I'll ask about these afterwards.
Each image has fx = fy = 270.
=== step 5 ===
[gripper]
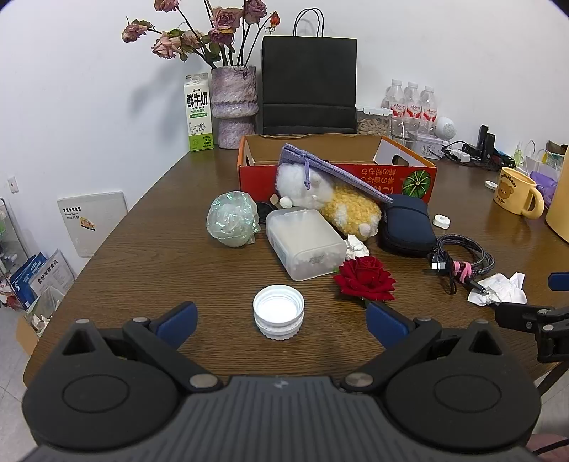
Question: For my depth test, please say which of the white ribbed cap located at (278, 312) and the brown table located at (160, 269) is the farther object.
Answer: the brown table

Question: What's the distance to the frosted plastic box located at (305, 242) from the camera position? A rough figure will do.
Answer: roughly 27 centimetres

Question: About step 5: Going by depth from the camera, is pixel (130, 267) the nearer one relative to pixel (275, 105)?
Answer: yes

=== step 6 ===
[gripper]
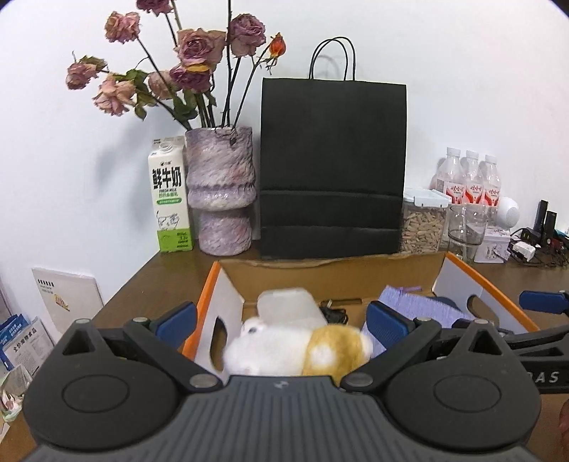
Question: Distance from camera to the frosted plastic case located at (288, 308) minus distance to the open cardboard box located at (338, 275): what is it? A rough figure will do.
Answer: roughly -7 centimetres

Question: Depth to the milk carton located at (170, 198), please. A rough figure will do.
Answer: roughly 49 centimetres

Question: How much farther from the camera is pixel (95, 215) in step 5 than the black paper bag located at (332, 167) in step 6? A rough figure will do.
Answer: 52 centimetres

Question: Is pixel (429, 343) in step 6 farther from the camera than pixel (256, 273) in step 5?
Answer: no

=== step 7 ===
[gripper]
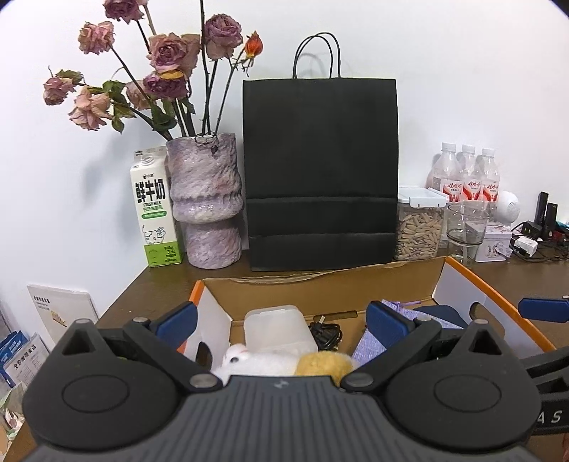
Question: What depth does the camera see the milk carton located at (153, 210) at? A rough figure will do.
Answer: roughly 47 centimetres

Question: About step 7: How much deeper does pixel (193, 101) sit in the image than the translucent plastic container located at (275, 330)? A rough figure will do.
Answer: roughly 22 centimetres

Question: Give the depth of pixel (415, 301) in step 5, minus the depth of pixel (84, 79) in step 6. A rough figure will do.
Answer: -8 centimetres

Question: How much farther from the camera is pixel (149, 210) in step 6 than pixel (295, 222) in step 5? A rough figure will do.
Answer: 32 centimetres

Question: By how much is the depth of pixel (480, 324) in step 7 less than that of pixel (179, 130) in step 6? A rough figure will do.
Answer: 46 centimetres

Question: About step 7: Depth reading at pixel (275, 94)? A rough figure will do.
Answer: roughly 38 centimetres

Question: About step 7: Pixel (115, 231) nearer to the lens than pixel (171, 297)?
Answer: no

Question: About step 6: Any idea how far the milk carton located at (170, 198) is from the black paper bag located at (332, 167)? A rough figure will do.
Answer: roughly 32 centimetres

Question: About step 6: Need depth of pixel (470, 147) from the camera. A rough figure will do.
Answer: roughly 50 centimetres

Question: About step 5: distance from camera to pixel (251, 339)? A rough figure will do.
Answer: roughly 22 centimetres

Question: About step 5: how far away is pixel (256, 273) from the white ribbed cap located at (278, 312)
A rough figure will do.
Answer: roughly 9 centimetres

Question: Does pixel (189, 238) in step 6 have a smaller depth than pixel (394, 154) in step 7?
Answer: no

